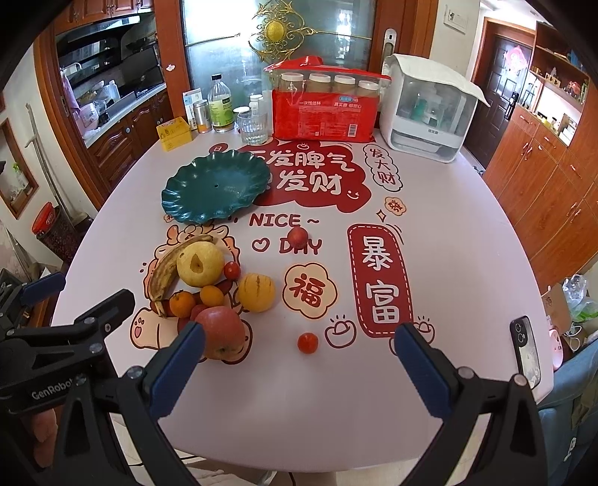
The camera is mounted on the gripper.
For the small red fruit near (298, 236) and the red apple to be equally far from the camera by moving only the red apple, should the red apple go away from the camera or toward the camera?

away from the camera

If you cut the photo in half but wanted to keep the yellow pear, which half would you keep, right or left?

left

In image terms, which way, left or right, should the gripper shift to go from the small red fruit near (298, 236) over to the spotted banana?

left

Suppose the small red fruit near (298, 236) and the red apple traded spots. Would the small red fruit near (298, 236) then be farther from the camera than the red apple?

no

